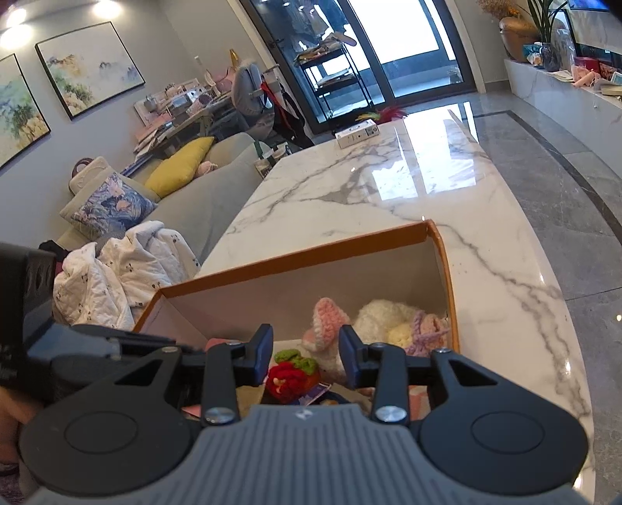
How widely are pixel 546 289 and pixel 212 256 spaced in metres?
0.579

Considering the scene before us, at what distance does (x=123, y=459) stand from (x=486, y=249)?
34.5 centimetres

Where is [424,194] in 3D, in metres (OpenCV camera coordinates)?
(0.182, -0.104, 0.415)

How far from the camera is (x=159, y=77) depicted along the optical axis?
192.3 centimetres

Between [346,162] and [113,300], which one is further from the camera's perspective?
[113,300]

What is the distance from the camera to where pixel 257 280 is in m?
0.254

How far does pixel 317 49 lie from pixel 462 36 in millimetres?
1242

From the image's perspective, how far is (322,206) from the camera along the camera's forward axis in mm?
535

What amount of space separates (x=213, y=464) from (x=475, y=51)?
9.047 feet

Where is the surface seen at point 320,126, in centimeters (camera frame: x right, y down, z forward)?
(13.7, -126.7, 252.6)

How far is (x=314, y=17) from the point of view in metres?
1.955

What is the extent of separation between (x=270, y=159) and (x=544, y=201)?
1.273m

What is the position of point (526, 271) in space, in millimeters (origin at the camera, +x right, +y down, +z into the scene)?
(224, 9, 234)

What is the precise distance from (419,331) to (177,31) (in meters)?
3.317

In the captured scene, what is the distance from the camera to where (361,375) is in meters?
0.090

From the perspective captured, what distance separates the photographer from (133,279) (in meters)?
0.794

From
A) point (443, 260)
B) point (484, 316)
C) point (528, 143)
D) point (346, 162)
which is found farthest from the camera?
point (528, 143)

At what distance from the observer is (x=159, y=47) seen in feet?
6.219

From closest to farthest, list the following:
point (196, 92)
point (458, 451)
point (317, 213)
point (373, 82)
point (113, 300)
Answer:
point (458, 451) → point (317, 213) → point (113, 300) → point (196, 92) → point (373, 82)

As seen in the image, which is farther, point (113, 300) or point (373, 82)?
point (373, 82)

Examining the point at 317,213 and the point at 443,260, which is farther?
the point at 317,213

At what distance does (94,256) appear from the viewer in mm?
769

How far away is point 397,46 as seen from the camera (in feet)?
6.441
